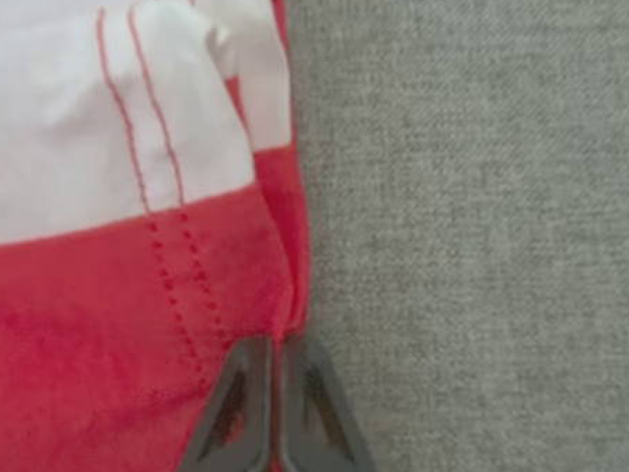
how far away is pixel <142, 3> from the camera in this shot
87 millimeters

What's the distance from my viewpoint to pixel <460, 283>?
99 millimeters

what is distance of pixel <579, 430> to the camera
95 millimeters

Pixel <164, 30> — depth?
86 millimeters

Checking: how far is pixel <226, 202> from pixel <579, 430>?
58 millimeters

